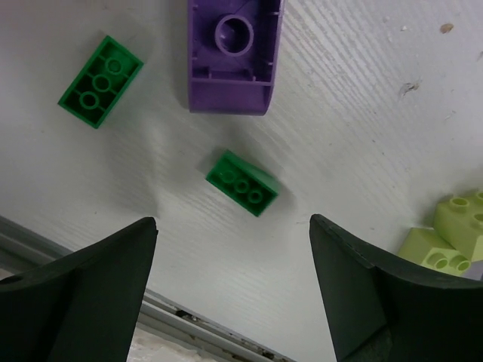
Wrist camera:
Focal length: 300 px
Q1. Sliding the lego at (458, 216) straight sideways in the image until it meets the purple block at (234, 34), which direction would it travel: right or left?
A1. left

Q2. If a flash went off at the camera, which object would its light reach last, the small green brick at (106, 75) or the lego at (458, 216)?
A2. the lego

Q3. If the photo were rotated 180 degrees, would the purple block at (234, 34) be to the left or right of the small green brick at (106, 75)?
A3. left

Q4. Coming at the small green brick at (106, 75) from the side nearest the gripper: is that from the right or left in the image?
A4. right

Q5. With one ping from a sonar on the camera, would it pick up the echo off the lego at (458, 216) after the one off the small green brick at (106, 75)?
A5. yes

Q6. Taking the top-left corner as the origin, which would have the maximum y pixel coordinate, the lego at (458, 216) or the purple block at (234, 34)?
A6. the lego

